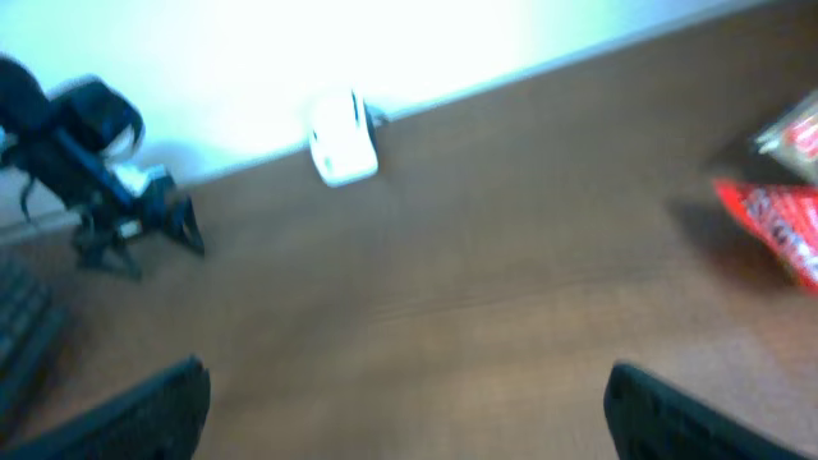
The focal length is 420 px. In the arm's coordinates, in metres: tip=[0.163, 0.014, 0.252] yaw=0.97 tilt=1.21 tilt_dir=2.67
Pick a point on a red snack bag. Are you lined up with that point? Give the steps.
Red snack bag: at (773, 210)
Going straight down, the gripper lands: below the picture
Error right in the picture ~ 0.232 m
Error up in the picture ~ 0.196 m
Picture right, in the arm's axes = (cos(yaw), sin(yaw)) = (cos(0.97), sin(0.97)) = (0.565, 0.825)
Picture up, in the arm's axes = (-sin(yaw), cos(yaw)) = (-0.825, 0.565)
Move = error right * picture right + error up * picture up = 0.232 * (0.565, 0.825) + 0.196 * (-0.825, 0.565) = (-0.031, 0.302) m
Target = tip + move = (0.163, 0.014) + (-0.031, 0.302) = (0.132, 0.316) m
Length of the move = sqrt((-0.031)**2 + 0.302**2) = 0.304 m
Lined up (within 0.02 m)? 0.304 >= 0.02, so no
